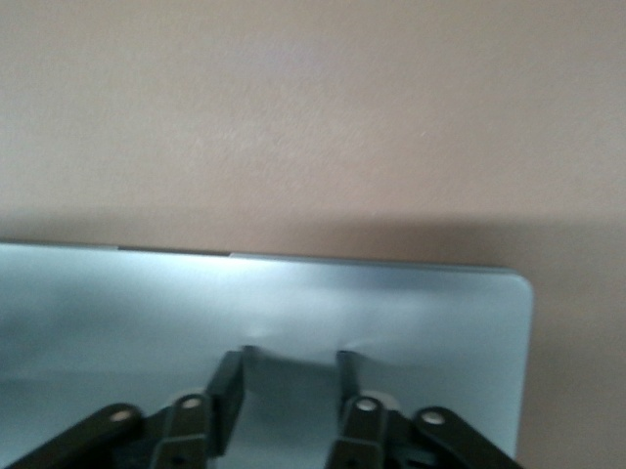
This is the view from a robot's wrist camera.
Q1. Looking at this photo, is point (34,63) farther from the camera than point (118,417)? Return a boolean.
A1. True

Q2. How far from point (606,392) is point (118,417) (inches)?
A2. My estimate is 7.6 in.

Q3. which one closer to camera, point (377,400) or point (499,22)?
A3. Should be point (377,400).

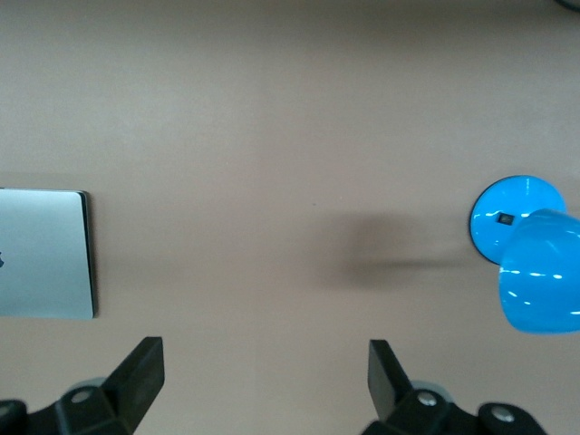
Q4. How far from point (187,116) is point (2,262) (inches)?
A4. My estimate is 15.0 in.

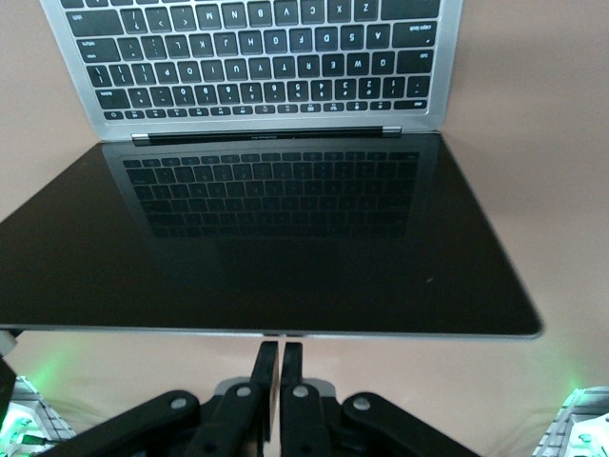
Q5. How far from point (569,337) is point (362,45) (inches)?
A5. My estimate is 17.0 in.

